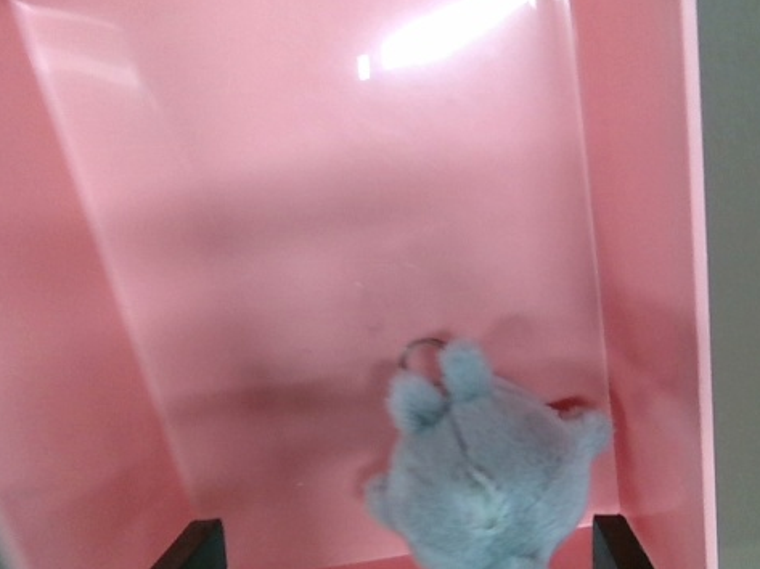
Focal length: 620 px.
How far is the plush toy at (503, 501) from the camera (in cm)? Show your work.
True size ≈ 8.1 cm
Edges: (388, 472), (577, 520)
Apparent size = √((577 - 388)² + (520 - 472)²) = 195 px
Depth = focal length × true size / apparent size = 620 × 8.1 / 195 = 25.8 cm
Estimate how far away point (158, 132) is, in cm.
26.1
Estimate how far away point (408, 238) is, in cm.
27.8
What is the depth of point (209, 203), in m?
0.271
